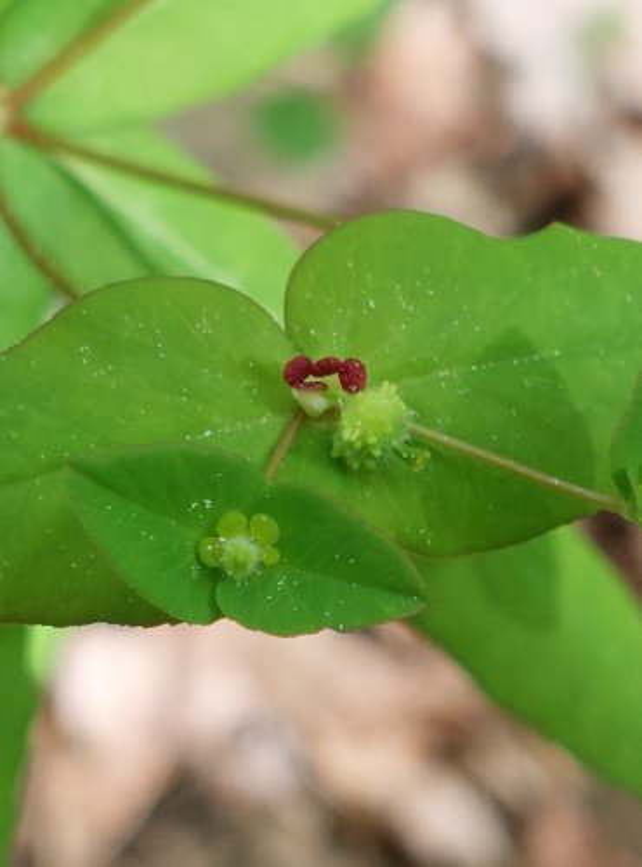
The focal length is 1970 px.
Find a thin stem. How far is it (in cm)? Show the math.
Location: (174, 179)
Endpoints: (11, 130), (337, 224)
Apparent size = sqrt((337 - 11)**2 + (224 - 130)**2) = 339 px
Actual size ~ 1.9 cm
Distance = focal length * actual size / apparent size = 1970 * 1.9 / 339 = 11.0 cm
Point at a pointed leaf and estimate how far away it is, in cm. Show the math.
Location: (186, 221)
Endpoints: (84, 143), (283, 286)
Apparent size = sqrt((283 - 84)**2 + (286 - 143)**2) = 245 px
Actual size ~ 1.5 cm
Distance = focal length * actual size / apparent size = 1970 * 1.5 / 245 = 12.1 cm
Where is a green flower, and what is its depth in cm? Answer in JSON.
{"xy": [370, 427], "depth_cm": 8.2}
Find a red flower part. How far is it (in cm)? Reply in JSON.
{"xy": [325, 368], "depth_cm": 8.3}
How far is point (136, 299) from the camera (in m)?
0.083
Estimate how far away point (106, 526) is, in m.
0.077
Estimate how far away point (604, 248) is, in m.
0.087
